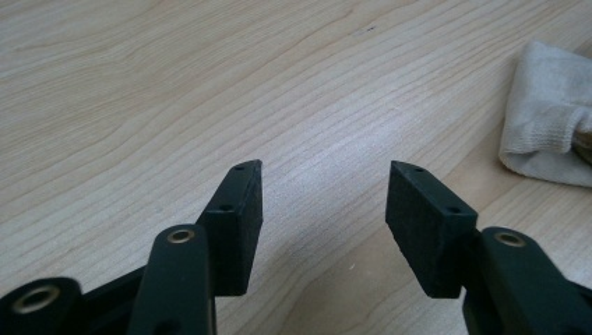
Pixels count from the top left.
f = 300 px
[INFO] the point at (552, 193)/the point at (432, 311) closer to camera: point at (432, 311)
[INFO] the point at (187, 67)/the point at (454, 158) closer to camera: point at (454, 158)
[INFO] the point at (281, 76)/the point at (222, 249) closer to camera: point at (222, 249)
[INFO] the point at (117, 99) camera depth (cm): 16.6
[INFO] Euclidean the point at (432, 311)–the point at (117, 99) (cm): 18.3
